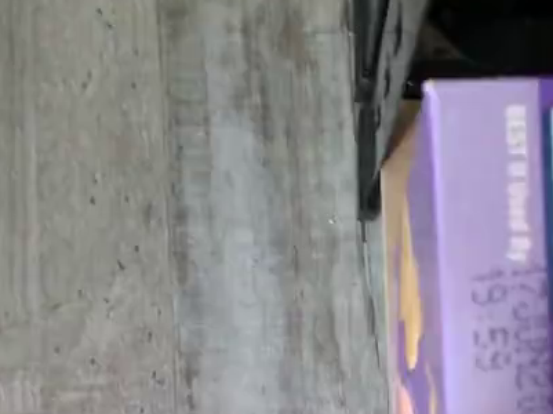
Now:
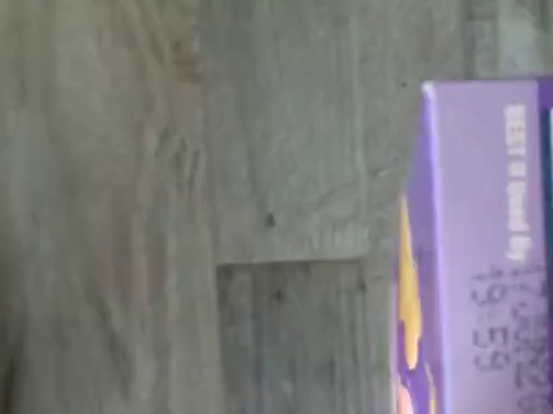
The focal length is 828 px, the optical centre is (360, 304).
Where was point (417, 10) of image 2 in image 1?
[110, 111]
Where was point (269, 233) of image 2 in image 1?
out of view
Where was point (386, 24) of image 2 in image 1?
[72, 127]
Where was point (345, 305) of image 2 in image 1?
out of view
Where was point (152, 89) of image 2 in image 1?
out of view
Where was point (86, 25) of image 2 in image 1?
out of view
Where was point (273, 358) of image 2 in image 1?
out of view
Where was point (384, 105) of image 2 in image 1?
[66, 225]
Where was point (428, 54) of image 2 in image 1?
[123, 164]
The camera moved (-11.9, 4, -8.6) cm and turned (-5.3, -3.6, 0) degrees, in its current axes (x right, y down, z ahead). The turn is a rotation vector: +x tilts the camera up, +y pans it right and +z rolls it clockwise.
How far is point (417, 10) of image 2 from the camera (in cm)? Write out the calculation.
Match in image 1: (110, 111)
Lens distortion: small
Corrected for the turn = (110, 111) rotated by (5.3, 3.6, 0) degrees = (160, 32)
Disparity in x = 160 - 417 = -257 px
Pixels from centre = 160 - 360 = -200 px
Depth = (focal length × move right - pixels from centre × move ahead) / disparity = (828 × (-11.9) - (-200) × (-8.6)) / (-257) = (-9853.2 - 1720) / (-257) = -11573.2 / (-257) = 45.0 cm
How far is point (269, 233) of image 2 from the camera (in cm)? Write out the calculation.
Match in image 1: out of view, so can't triangulate
Depth ≈ 45.7 cm
